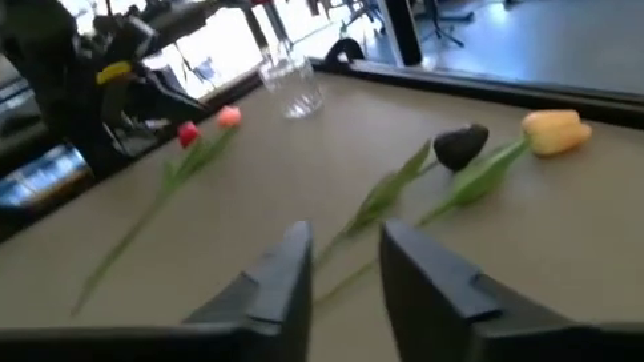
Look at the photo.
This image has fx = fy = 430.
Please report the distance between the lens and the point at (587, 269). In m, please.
0.261 metres
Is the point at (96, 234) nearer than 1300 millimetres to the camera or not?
Yep
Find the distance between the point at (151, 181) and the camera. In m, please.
0.613 metres
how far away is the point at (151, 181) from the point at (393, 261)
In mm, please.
583 millimetres
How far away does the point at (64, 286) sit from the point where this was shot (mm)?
466 millimetres
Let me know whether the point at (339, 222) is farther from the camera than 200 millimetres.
Yep
